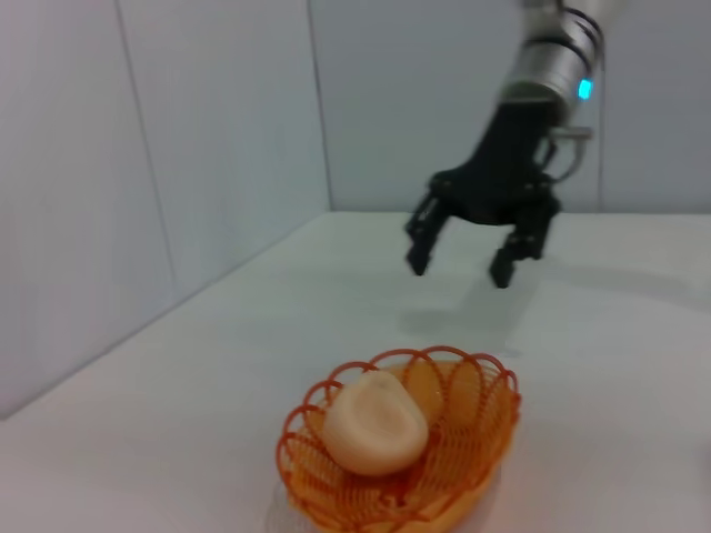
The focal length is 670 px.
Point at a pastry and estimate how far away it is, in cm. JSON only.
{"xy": [377, 422], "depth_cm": 39.8}
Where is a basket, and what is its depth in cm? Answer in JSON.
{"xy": [489, 439], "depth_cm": 40.7}
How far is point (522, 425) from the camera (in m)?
0.46
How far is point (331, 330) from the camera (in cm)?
62.4
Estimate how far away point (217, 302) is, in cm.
71.4
